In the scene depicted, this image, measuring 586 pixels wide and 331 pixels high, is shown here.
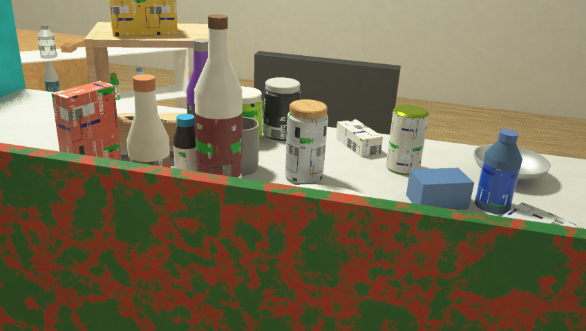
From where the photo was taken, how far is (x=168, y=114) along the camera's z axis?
125.3 cm

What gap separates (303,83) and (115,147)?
1.947 m

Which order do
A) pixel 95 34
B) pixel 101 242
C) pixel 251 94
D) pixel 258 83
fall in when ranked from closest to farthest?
pixel 101 242 < pixel 95 34 < pixel 251 94 < pixel 258 83

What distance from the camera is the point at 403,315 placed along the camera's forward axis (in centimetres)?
59.3

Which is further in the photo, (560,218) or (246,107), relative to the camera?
(246,107)

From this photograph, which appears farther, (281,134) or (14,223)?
(281,134)

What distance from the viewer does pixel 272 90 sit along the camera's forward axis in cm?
113.5

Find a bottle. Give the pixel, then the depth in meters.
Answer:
(185, 143), 0.928 meters

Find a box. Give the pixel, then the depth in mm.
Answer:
(88, 121), 869 mm

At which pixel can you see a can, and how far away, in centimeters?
(406, 138), 102.2 centimeters

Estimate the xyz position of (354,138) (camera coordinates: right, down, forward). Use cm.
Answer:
(12.6, -5.5, 113.6)

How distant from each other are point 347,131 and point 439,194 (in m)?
0.294

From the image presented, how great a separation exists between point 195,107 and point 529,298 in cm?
55.3

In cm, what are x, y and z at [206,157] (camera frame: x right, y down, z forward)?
(-14.0, -1.3, 88.9)

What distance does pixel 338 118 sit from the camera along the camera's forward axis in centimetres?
284.1

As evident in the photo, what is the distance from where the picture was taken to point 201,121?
86.7 centimetres

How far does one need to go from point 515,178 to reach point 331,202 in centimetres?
48.5

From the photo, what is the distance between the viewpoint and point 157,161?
31.15 inches

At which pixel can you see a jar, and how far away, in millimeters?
(278, 105), 1140 millimeters

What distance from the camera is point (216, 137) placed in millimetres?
870

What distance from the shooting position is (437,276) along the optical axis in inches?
22.21
